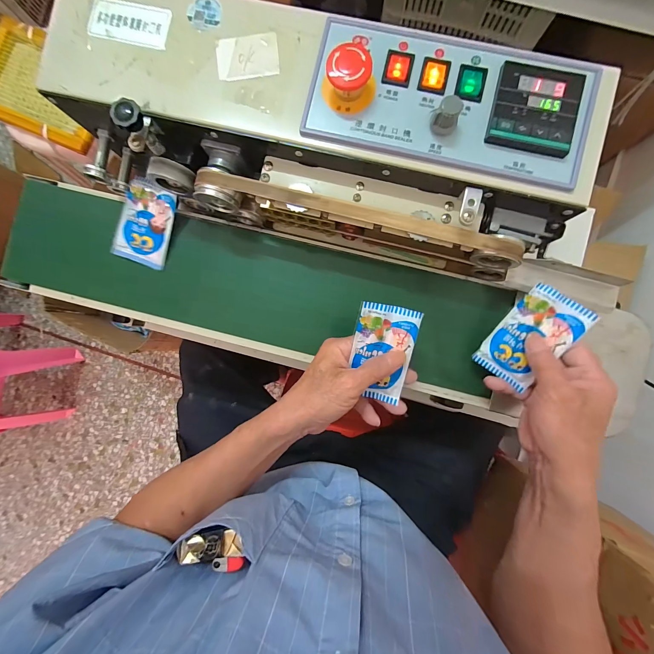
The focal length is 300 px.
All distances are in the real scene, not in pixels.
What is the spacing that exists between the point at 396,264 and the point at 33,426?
5.482 ft

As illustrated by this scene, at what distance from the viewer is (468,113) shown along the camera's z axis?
270 millimetres

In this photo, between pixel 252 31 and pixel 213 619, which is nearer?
pixel 213 619

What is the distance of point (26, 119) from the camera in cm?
87.5

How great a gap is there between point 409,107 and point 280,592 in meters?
0.399

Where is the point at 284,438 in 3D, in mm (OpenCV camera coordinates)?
(-43, 112, 300)

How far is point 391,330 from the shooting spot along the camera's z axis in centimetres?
31.1

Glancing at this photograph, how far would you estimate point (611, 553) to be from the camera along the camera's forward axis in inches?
13.53

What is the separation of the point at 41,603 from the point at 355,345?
0.284 m

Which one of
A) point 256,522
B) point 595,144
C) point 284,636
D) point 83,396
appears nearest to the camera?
point 284,636

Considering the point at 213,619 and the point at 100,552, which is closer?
the point at 213,619

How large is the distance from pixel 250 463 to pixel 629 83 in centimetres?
104.6

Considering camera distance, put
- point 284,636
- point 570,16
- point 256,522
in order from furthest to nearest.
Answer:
point 570,16 > point 256,522 > point 284,636

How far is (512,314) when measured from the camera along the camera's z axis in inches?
12.65

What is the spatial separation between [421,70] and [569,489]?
39.6cm

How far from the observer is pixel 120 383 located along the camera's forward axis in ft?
4.113

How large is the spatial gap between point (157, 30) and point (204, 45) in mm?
53

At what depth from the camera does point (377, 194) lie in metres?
0.303

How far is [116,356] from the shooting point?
125.9 cm

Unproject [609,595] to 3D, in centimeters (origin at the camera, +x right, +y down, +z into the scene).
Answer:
(30.5, 28.9, 32.0)

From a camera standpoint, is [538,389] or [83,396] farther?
[83,396]

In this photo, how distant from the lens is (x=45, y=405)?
1330mm

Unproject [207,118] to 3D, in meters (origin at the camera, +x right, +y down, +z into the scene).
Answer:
(-0.116, -0.202, 0.287)
